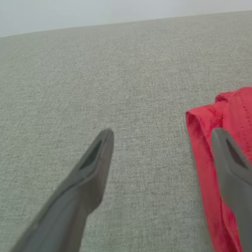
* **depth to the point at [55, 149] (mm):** 200
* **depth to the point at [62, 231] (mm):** 68
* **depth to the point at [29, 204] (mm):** 171
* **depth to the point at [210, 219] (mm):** 134
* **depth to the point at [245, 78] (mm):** 219
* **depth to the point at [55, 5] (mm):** 600
